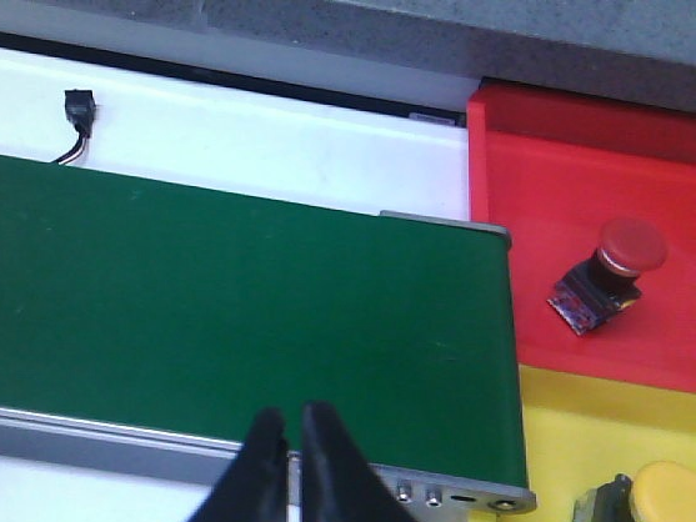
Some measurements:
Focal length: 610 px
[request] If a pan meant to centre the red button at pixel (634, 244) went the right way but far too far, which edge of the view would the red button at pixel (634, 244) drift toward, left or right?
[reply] left
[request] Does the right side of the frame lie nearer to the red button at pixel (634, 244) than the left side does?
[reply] yes
